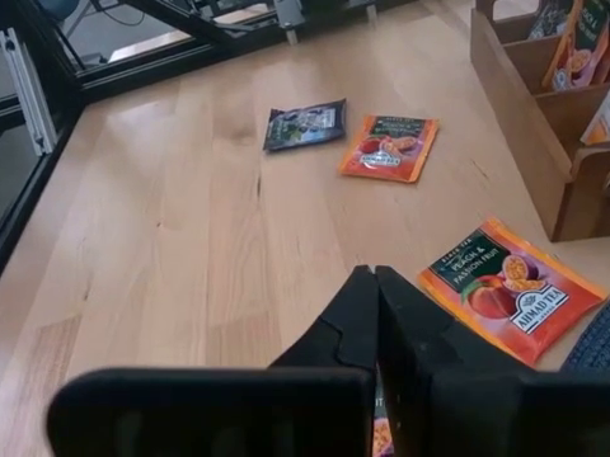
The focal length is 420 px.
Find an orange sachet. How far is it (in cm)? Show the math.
Location: (388, 152)
Edges: (354, 142), (428, 152)
Apparent size = sqrt((428 - 354)**2 + (152 - 142)**2) = 75 px
True size ~ 6.2 cm
Depth = focal length * true size / apparent size = 420 * 6.2 / 75 = 34.7 cm
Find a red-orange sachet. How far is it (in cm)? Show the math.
Location: (506, 290)
Edges: (448, 251), (567, 329)
Apparent size = sqrt((567 - 448)**2 + (329 - 251)**2) = 142 px
True size ~ 7.4 cm
Depth = focal length * true size / apparent size = 420 * 7.4 / 142 = 21.9 cm
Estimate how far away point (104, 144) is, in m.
0.463
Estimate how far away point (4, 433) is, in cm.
23.5
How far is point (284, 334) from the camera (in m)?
0.240
